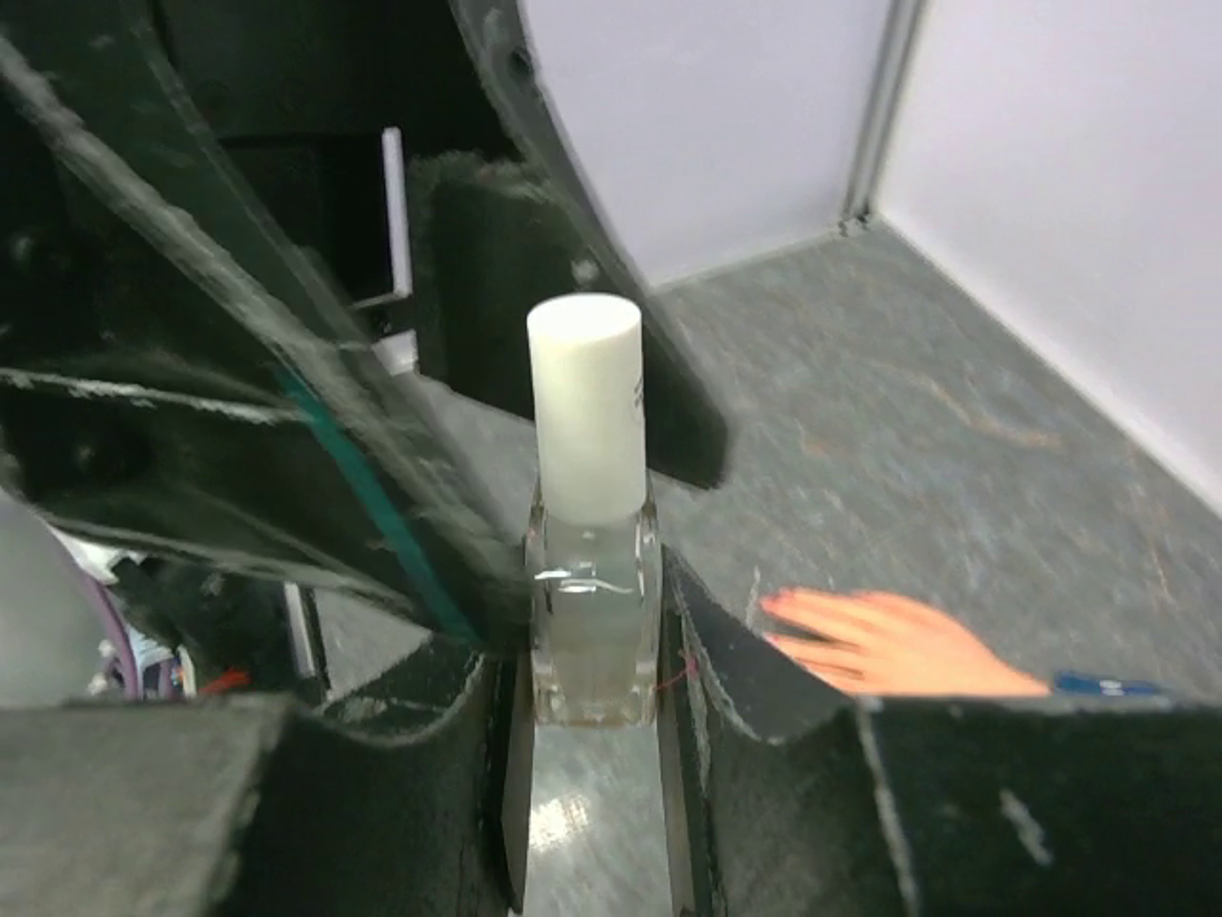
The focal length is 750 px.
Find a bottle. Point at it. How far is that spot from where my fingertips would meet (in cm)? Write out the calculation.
Where the fingertips would meet: at (598, 564), depth: about 14.9 cm
Bottle: at (592, 535), depth: about 11.0 cm
Forward = object depth - fingertip depth = 11.0 - 14.9 = -3.9 cm
Right of the fingertips: about 0.0 cm
Down from the fingertips: about -1.0 cm
Total distance = sqrt(forward^2 + right^2 + down^2) = sqrt((-3.9)^2 + 0.0^2 + (-1.0)^2) = 4.0 cm
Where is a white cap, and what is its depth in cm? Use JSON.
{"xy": [583, 335], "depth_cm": 9.5}
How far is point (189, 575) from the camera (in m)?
0.458
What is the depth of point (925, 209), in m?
0.836
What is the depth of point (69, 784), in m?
0.032
